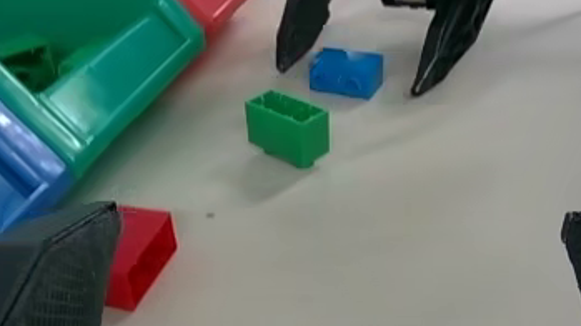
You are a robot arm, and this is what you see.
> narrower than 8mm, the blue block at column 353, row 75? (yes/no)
No
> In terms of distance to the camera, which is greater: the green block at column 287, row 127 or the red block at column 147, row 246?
The green block
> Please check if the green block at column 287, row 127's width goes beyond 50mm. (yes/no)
No
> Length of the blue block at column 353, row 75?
Approximately 33mm
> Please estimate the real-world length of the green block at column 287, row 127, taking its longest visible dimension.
Approximately 38mm
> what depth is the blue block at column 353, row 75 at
Approximately 307mm
